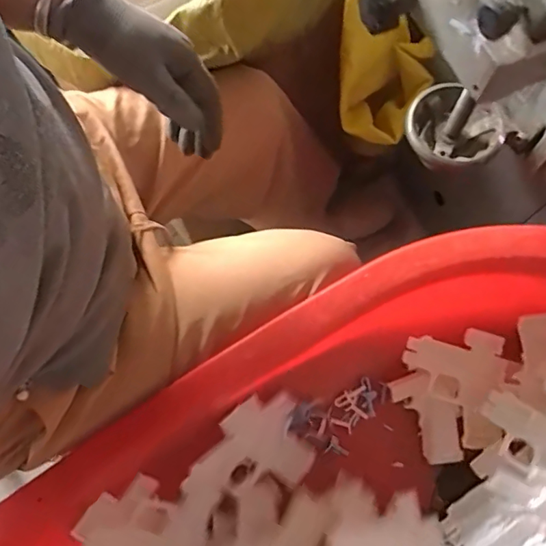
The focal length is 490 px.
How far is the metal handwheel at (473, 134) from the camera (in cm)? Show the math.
Endpoints: (404, 126), (503, 126)
Actual span: about 11.9 cm
Span in pixels = 503 - 404 = 99 px
Depth = focal length * actual span / span in pixels = 490 * 11.9 / 99 = 58.9 cm
